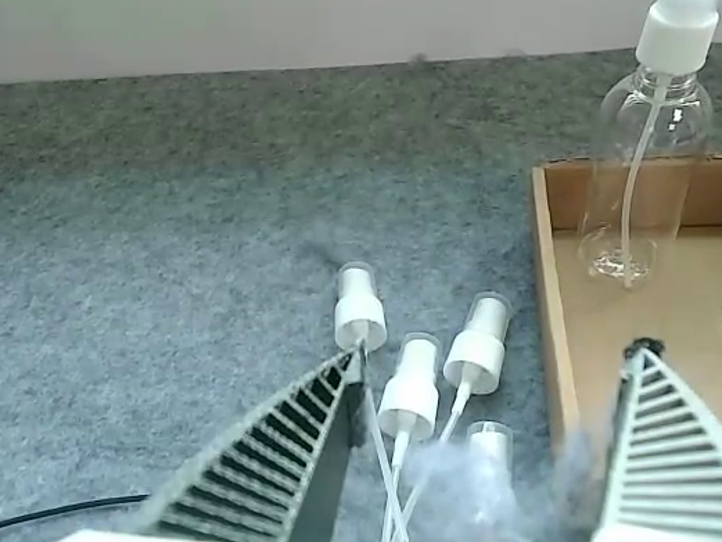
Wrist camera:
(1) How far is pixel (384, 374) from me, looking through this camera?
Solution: About 27.1 centimeters.
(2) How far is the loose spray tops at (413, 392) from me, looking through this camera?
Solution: About 24.1 centimeters.
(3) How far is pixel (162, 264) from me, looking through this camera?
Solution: About 33.4 centimeters.
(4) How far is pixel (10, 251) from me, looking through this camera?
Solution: About 35.6 centimeters.
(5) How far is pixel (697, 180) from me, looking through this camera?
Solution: About 28.1 centimeters.
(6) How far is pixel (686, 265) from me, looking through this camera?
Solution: About 28.5 centimeters.
